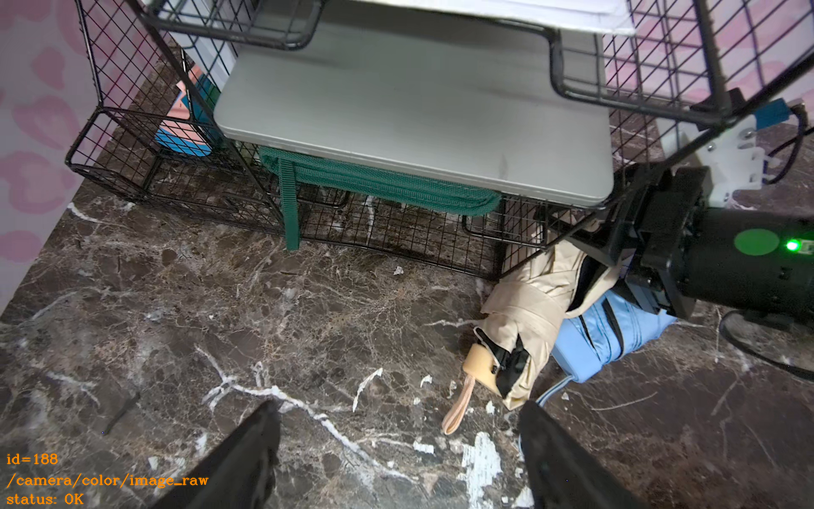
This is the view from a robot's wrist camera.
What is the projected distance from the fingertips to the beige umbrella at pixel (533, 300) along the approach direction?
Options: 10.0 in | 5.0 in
5.0 in
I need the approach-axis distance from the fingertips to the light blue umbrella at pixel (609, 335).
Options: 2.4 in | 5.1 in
5.1 in
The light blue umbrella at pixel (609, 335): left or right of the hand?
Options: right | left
right
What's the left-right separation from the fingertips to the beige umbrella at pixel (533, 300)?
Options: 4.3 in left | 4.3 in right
4.3 in right
